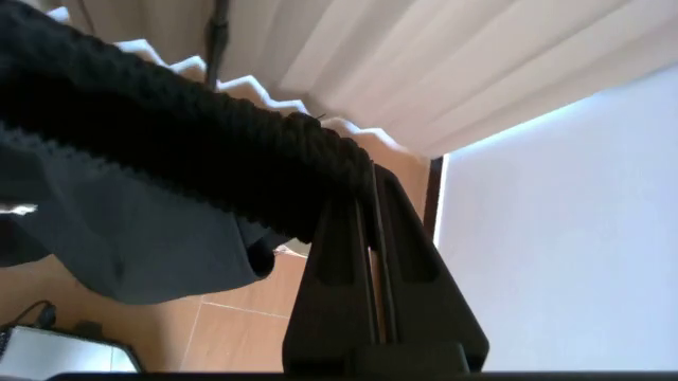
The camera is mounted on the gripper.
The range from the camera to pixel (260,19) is 101.6 centimeters.
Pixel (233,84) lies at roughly 134.9 centimeters from the camera.
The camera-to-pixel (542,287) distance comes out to 97.6 centimeters.
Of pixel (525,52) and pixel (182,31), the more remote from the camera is pixel (182,31).
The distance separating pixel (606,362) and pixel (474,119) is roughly 81.2 centimeters.
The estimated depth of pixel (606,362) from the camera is 78.8 centimeters.
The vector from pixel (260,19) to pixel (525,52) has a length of 75.3 centimeters.
